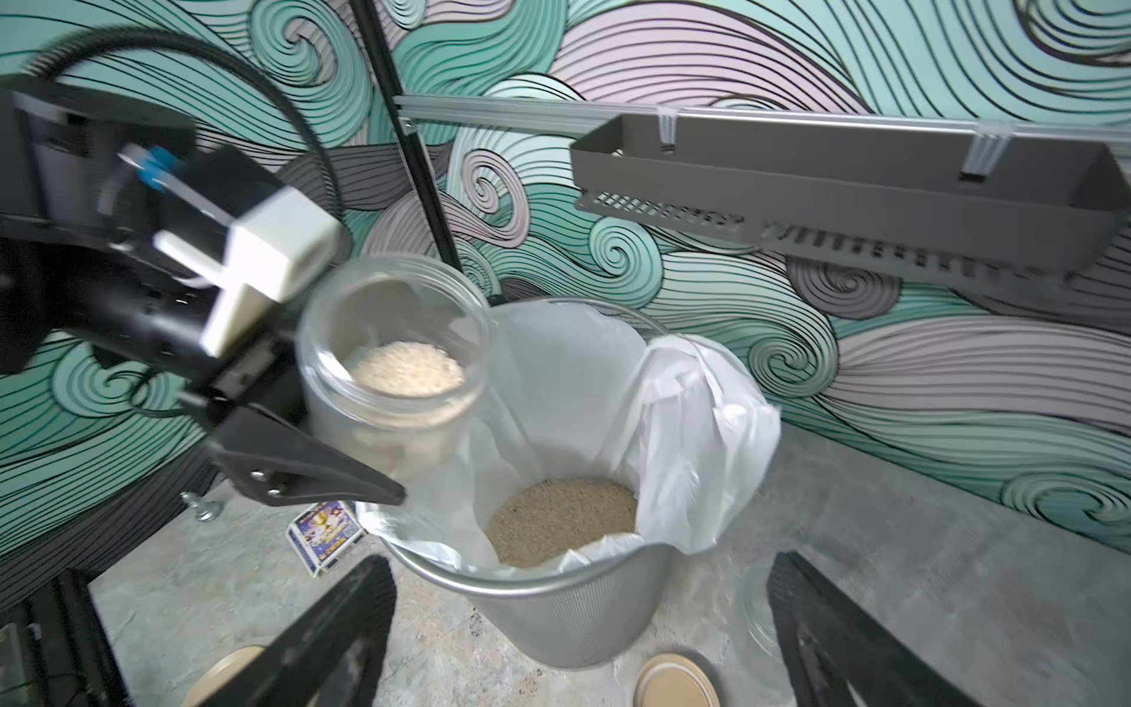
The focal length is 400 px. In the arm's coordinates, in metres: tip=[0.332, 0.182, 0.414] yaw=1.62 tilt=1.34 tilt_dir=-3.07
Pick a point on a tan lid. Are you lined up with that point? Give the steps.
Tan lid: pixel (673, 683)
Spot straight below the gripper: below the image
Gap right in the image: about 0.067 m
Gap up in the image: about 0.069 m
Image right, in the arm's axes = (cos(yaw), sin(yaw)) = (cos(1.62), sin(1.62)) = (-0.049, 0.999)
Image up, in the arm's axes = (-sin(yaw), cos(yaw)) = (-0.999, -0.049)
Move = gap right * image right + gap up * image up = 0.067 * (-0.049, 0.999) + 0.069 * (-0.999, -0.049) = (-0.072, 0.064) m
New position = tip + move = (0.332, 0.182) + (-0.072, 0.064) = (0.260, 0.246) m
Distance to move = sqrt((-0.072)^2 + 0.064^2) = 0.096 m
Lined up (within 0.02 m)? 0.096 >= 0.02, so no
